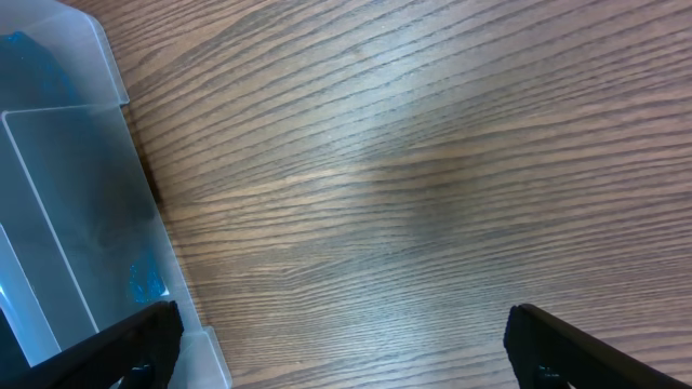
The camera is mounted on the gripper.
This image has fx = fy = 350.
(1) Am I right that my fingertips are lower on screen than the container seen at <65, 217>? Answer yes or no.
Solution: yes
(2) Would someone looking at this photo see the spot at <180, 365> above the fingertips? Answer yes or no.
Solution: no
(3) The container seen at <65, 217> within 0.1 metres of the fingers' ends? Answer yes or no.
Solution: no
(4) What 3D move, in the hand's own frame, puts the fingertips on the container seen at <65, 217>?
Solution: left 0.181 metres, down 0.037 metres, forward 0.125 metres
